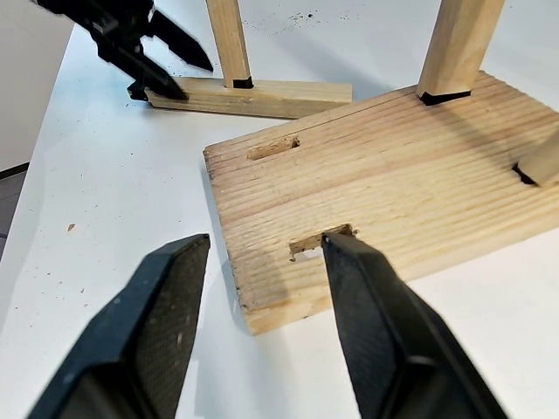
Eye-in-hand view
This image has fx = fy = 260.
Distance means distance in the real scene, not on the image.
how far is it the spot at pixel x=341, y=321 to the spot at pixel x=162, y=209
Reply in plain English. Answer: 16.2 centimeters or so.
Straight-line distance, the spot at pixel x=388, y=105 to the spot at pixel x=462, y=60? Reply in plain English. Answer: Just about 5.0 centimeters.
how far apart the spot at pixel x=454, y=189 and the spot at pixel x=389, y=73
Reply in plain English. Answer: About 18.1 centimeters.
I want to know how far the spot at pixel x=162, y=209 is from the camera. Reply in plain English. Answer: It's 20.0 centimeters away.
How far is the spot at pixel x=389, y=73 from where the picture was taken? Reply in plain English. Answer: It's about 26.7 centimeters away.
Is it the case that the spot at pixel x=341, y=321 lies farther from the camera than the spot at pixel x=454, y=189? Answer: no
nearer the camera? the spot at pixel x=388, y=105 or the spot at pixel x=500, y=280
Reply in plain English. Answer: It looks like the spot at pixel x=500, y=280 is nearer.
